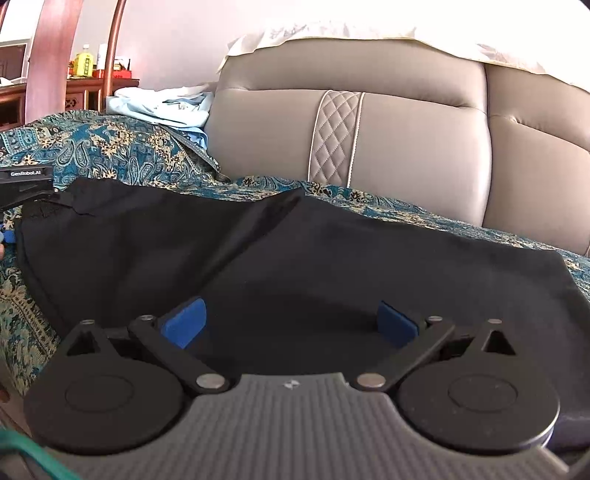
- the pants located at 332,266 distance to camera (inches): 8
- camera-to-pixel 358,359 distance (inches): 5
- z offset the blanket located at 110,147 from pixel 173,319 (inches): 13
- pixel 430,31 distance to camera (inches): 18
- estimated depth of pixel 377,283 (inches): 7
